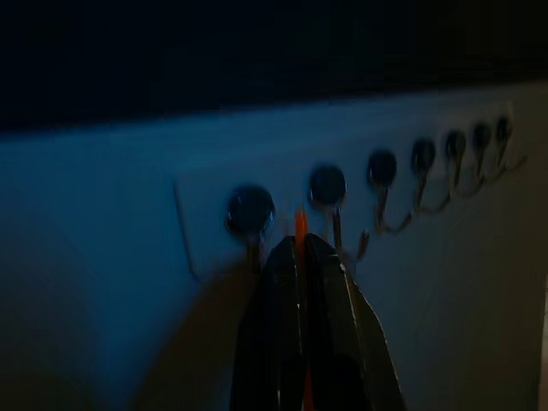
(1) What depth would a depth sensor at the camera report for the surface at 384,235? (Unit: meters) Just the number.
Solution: 0.181
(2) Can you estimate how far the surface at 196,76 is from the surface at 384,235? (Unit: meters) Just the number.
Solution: 0.123
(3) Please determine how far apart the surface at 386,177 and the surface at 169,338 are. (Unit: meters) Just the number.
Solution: 0.125
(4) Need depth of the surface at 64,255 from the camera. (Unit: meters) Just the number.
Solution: 0.093
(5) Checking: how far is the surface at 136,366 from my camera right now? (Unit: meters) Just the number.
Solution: 0.107
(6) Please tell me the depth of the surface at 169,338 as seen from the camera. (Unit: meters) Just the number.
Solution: 0.112
